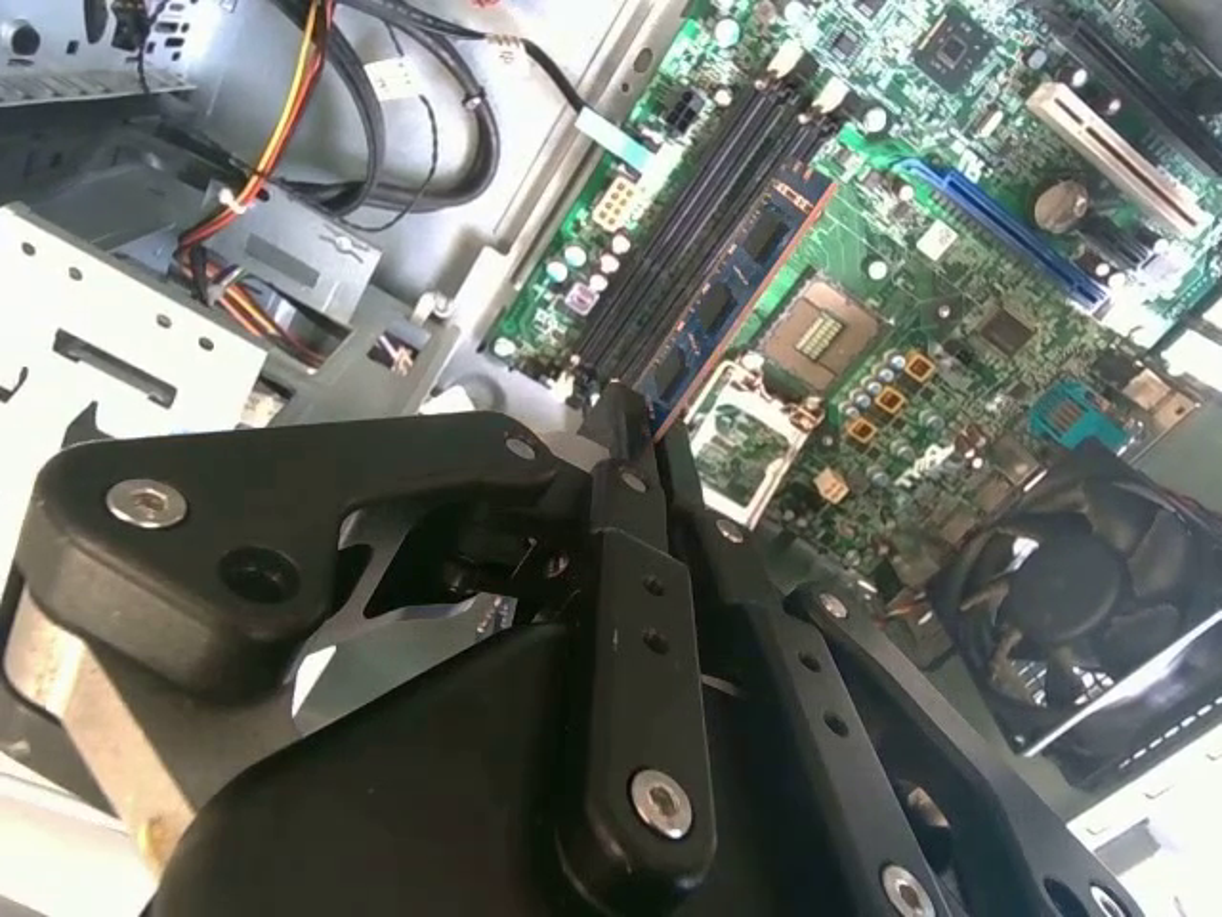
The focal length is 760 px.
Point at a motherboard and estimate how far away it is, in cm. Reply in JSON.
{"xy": [902, 239], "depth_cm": 30.6}
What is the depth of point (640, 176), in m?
0.285
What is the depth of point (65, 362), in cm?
17.8
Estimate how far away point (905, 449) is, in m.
0.344
